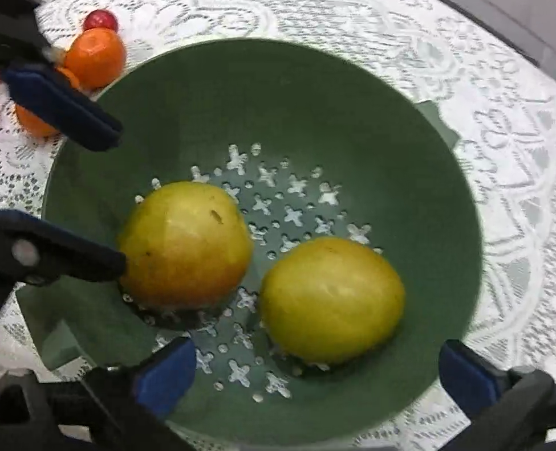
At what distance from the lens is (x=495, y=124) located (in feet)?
1.17

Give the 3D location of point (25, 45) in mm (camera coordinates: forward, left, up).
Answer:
(119, 87, 62)

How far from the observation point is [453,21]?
0.43 m

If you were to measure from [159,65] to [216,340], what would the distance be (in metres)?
0.15

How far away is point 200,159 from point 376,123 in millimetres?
109

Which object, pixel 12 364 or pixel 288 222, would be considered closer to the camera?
pixel 12 364

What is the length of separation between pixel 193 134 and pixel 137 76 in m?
0.06

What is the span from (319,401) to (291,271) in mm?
64

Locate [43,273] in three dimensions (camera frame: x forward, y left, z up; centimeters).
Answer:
(10.8, 6.7, -1.3)

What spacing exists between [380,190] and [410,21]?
0.26 metres

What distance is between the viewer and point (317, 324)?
185 millimetres

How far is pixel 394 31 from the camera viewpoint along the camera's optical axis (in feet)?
1.27

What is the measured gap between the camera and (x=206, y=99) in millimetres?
235

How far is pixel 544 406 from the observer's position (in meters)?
0.07

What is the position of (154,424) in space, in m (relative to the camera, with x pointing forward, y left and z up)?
(0.070, 0.023, -0.036)

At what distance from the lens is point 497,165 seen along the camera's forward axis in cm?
33.1

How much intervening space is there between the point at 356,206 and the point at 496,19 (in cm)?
147.6

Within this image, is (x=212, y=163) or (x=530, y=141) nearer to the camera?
(x=212, y=163)

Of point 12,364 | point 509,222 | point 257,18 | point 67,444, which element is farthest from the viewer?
point 257,18

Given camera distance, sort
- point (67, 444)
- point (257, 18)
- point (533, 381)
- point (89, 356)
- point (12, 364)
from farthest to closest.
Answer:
point (257, 18) > point (12, 364) > point (89, 356) > point (533, 381) > point (67, 444)

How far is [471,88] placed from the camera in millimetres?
372

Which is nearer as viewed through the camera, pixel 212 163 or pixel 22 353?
pixel 22 353

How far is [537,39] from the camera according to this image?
1308 mm
